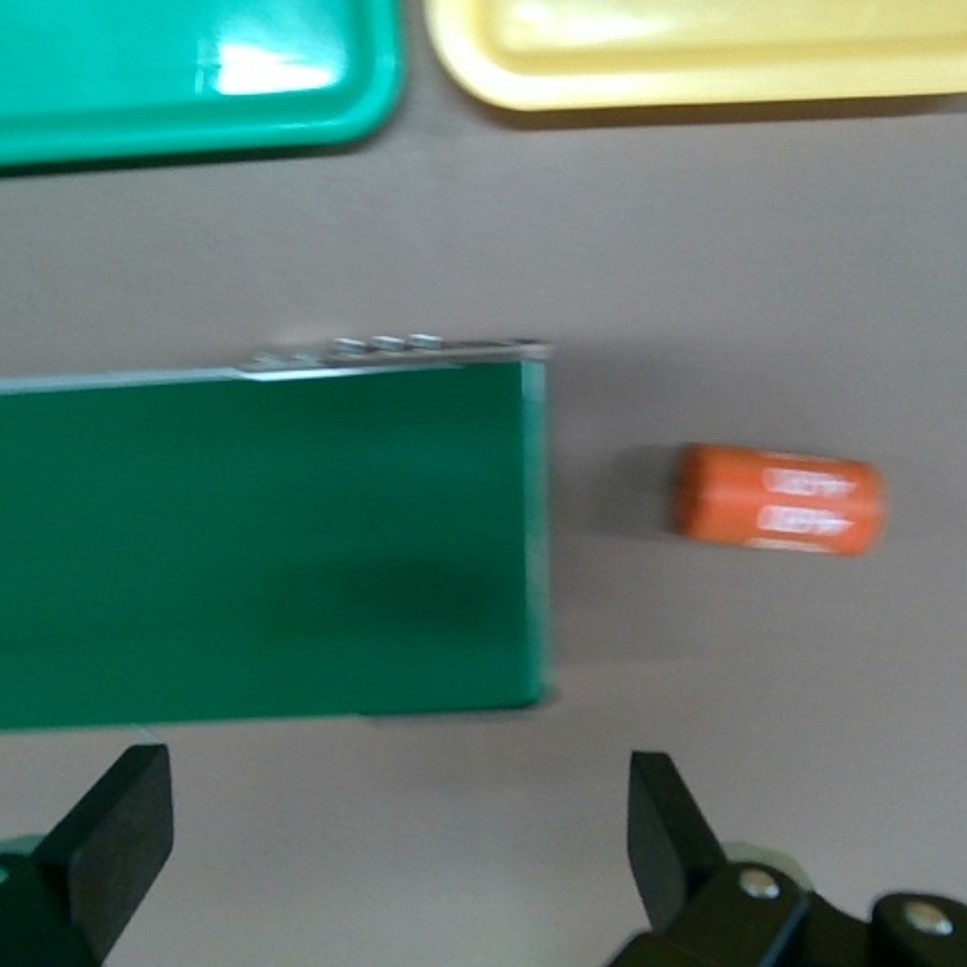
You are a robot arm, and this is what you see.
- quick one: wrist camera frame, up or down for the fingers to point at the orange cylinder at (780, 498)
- Up.
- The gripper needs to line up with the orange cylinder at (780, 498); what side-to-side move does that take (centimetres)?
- 15.5 cm to the right.
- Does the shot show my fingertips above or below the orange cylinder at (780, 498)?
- Below.
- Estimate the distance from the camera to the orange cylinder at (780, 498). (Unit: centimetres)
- 34.3 cm.
